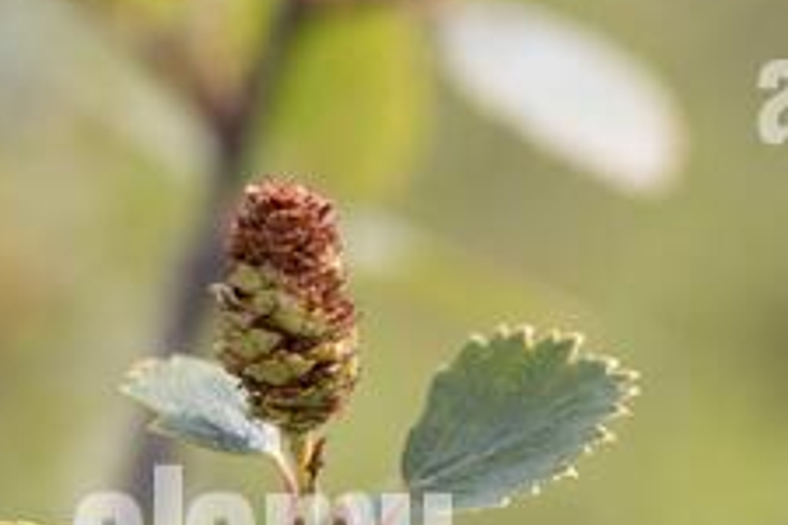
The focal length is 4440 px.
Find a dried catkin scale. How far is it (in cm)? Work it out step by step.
Location: (288, 306)
Edges: (274, 180), (299, 432)
Size in the image = sqrt((299 - 274)^2 + (432 - 180)^2) = 253 px
Real size ≈ 1.3 cm
Depth = focal length * real size / size in the image = 4440 * 1.3 / 253 = 22.8 cm
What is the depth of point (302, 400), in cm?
23.4
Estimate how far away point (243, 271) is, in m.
0.231
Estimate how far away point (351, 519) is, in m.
0.244
